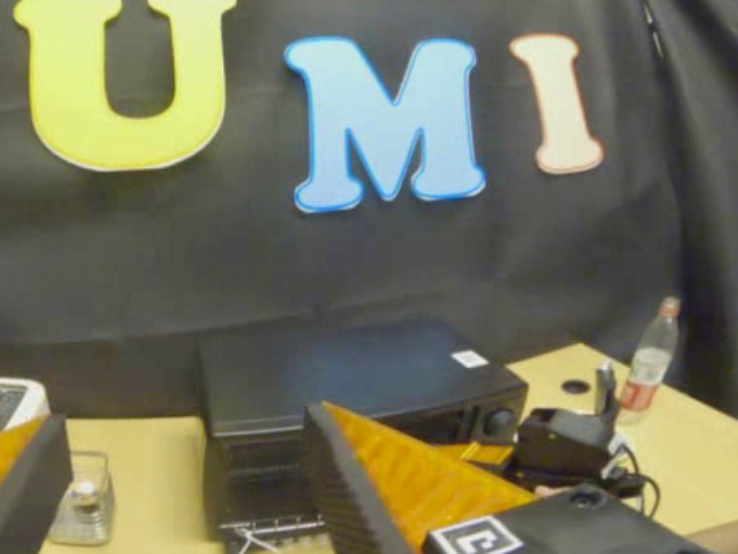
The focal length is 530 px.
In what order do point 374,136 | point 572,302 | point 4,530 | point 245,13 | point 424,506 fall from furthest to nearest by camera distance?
1. point 572,302
2. point 374,136
3. point 245,13
4. point 424,506
5. point 4,530

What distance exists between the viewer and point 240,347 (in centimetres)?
65.9

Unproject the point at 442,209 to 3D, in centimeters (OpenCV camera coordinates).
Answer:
(13.5, -12.8, 91.9)

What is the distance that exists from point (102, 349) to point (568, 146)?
993mm

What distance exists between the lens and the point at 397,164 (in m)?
0.865

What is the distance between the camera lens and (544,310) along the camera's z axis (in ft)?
3.476

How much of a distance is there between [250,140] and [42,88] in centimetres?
33.2

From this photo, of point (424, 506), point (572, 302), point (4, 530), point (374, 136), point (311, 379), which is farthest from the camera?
point (572, 302)

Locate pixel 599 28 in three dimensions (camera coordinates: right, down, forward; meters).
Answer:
(0.618, -0.595, 1.032)

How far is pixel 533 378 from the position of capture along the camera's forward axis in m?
0.954

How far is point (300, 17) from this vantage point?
2.432ft

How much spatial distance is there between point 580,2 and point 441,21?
0.449 meters

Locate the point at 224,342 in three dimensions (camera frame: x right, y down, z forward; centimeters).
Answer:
(-18.7, 10.2, 67.0)

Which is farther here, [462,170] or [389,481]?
[462,170]

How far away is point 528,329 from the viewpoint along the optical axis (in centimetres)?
104.9

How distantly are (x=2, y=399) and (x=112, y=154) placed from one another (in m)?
0.426

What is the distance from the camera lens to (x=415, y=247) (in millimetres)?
911

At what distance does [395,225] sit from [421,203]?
2.59 inches

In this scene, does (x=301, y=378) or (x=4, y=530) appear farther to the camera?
(x=301, y=378)

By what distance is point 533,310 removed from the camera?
3.428 ft

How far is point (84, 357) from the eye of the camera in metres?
0.708

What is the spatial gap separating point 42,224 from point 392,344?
53.3 cm

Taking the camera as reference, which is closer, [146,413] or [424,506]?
[424,506]
